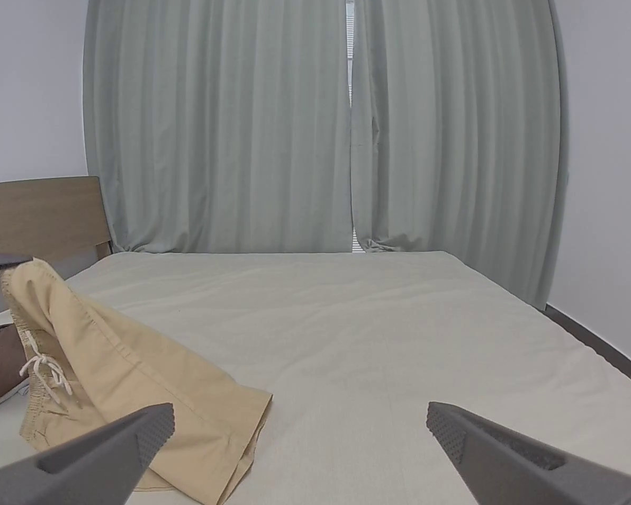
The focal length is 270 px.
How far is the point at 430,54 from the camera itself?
118.0 centimetres

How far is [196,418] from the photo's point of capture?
0.936 ft

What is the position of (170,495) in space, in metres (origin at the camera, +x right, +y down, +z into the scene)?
(-0.186, 0.316, 0.250)

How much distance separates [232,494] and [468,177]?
1.629m

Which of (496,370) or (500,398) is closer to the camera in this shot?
(500,398)

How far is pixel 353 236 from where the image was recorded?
1.496 metres

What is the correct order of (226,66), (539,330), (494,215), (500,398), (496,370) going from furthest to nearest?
(494,215), (226,66), (539,330), (496,370), (500,398)

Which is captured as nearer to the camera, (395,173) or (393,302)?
(393,302)

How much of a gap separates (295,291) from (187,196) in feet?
2.858

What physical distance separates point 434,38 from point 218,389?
173.1cm

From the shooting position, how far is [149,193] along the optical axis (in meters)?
1.375

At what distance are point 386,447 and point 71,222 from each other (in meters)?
1.612

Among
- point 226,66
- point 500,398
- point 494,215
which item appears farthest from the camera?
point 494,215

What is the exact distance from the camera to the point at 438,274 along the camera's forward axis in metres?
1.116

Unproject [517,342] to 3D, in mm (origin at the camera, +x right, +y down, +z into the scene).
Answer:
(523, 223, 592)

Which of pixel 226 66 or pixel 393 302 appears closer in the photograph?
pixel 393 302

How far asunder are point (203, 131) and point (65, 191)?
78.4 cm

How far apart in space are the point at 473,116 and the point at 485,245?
0.711m

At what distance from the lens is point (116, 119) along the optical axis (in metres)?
1.236

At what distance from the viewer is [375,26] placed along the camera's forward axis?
116.5 cm

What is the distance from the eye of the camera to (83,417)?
1.060 feet

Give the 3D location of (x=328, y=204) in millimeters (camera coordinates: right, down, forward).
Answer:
(71, -250, 1430)

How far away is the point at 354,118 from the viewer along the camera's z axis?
130.1cm
